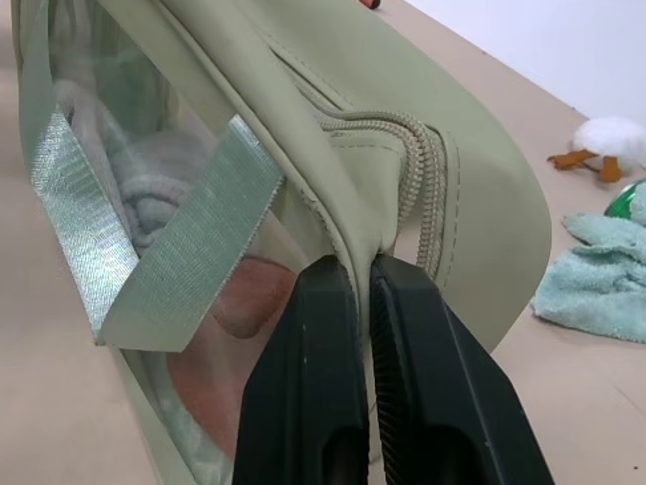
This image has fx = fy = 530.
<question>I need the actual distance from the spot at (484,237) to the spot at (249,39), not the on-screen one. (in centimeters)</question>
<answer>7.1cm.</answer>
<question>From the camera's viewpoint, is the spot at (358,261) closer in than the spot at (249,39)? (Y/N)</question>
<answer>Y.</answer>
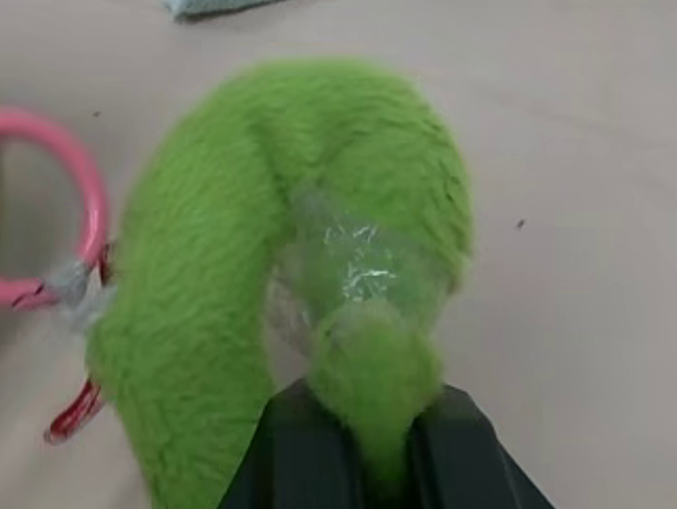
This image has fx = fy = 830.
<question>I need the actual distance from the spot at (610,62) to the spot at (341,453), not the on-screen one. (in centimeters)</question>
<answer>26.6cm.</answer>
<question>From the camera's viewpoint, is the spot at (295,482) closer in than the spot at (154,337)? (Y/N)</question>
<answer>Y.</answer>
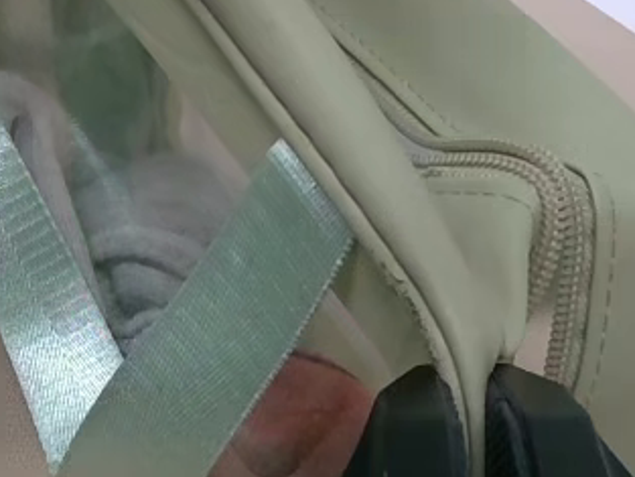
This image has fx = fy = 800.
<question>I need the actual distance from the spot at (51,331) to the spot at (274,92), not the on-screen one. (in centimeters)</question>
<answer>9.3cm.</answer>
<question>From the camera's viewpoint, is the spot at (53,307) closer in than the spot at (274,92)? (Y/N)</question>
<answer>N.</answer>
